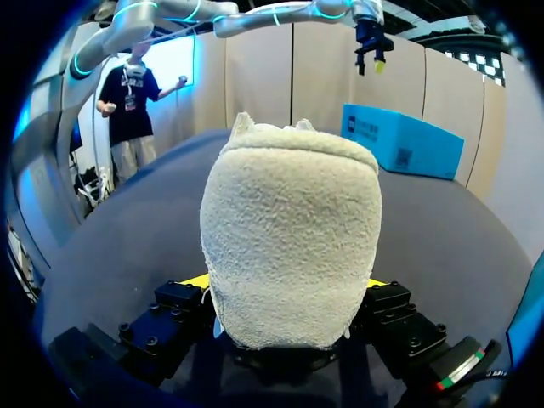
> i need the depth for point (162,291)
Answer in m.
0.064 m
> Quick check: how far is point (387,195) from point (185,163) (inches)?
17.3 in
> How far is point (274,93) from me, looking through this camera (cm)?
140.3 cm
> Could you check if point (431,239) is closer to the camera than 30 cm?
yes
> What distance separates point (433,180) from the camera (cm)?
34.7 cm
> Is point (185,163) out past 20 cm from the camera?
yes
